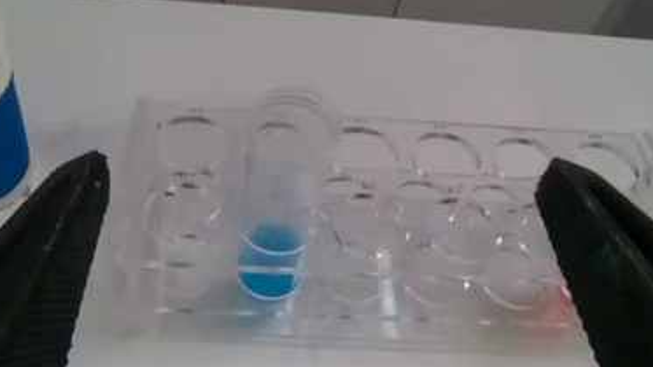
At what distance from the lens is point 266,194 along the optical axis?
0.680 feet

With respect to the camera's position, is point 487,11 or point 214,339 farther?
point 487,11

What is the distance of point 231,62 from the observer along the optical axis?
37.3 cm

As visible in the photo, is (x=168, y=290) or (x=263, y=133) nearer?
(x=263, y=133)

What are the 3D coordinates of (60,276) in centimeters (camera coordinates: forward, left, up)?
(8.8, 4.3, -1.5)

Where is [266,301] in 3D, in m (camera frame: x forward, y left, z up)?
(0.264, 0.028, -0.056)

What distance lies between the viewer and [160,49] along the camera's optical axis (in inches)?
14.58

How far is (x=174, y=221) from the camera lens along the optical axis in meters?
0.219

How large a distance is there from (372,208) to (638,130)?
243 millimetres

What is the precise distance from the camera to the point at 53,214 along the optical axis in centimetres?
9.1

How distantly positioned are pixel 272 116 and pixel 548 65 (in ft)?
0.946

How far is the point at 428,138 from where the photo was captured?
25.6cm

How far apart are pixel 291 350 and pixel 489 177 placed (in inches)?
4.62

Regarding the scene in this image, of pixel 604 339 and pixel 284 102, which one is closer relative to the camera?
pixel 604 339

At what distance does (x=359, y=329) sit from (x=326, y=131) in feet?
0.388

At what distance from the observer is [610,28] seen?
1.089m

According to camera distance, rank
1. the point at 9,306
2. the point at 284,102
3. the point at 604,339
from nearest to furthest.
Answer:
the point at 9,306
the point at 604,339
the point at 284,102

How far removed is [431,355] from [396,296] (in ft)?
0.103

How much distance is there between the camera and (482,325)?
0.283 m

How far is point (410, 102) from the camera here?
37.2 cm

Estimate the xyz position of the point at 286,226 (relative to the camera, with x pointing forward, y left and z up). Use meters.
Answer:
(0.217, 0.016, -0.017)

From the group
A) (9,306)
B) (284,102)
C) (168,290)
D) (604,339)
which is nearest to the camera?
(9,306)

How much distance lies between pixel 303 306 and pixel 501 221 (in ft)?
0.318
